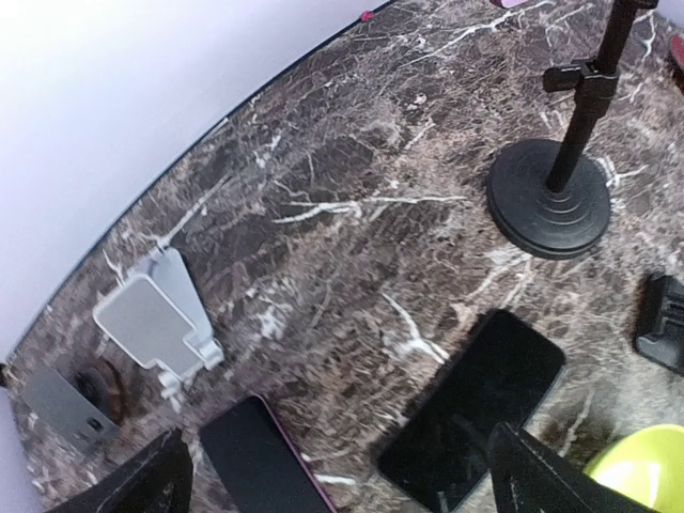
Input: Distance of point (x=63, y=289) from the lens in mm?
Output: 390 mm
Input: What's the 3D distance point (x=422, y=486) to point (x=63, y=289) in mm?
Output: 465 mm
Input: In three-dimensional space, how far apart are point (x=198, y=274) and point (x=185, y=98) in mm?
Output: 219 mm
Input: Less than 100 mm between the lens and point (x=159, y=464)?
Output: yes
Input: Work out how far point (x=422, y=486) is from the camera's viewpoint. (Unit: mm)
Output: 212 mm
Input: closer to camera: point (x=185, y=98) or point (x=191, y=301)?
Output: point (x=191, y=301)
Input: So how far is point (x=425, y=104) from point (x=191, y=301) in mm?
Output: 297 mm
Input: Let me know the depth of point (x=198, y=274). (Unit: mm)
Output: 336 mm
